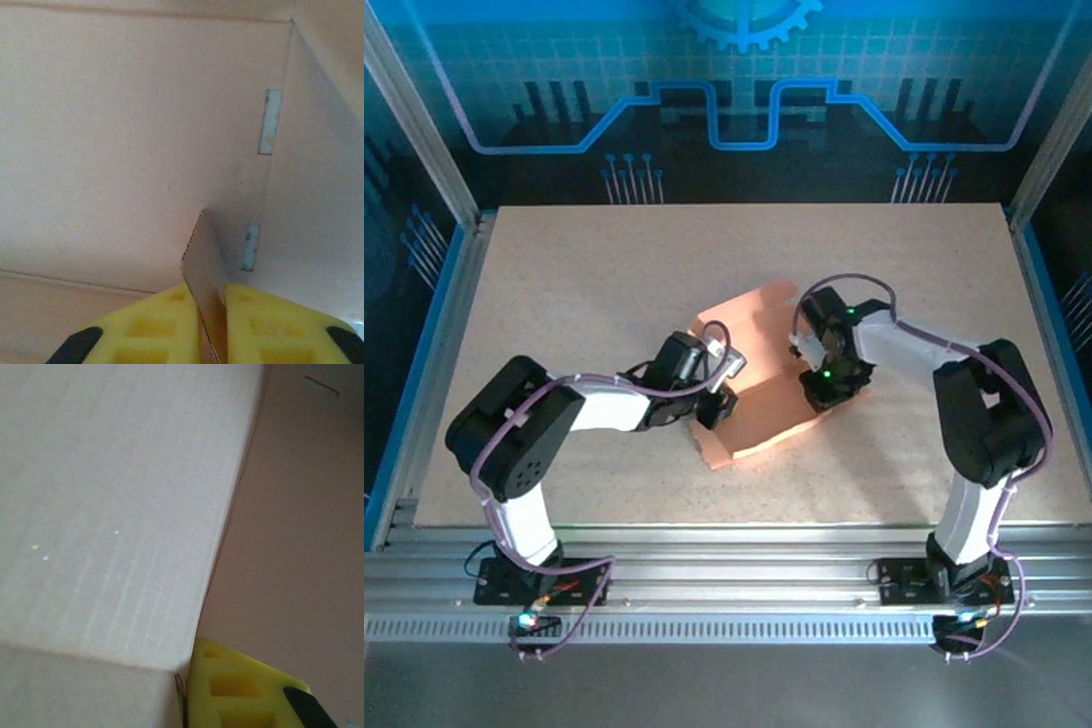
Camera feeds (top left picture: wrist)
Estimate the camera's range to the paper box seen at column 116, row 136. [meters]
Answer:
0.101 meters
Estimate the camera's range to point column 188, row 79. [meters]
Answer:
0.090 meters
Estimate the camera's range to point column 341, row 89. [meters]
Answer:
0.082 meters
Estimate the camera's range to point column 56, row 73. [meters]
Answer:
0.097 meters
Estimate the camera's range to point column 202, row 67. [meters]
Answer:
0.088 meters
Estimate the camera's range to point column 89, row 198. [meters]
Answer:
0.111 meters
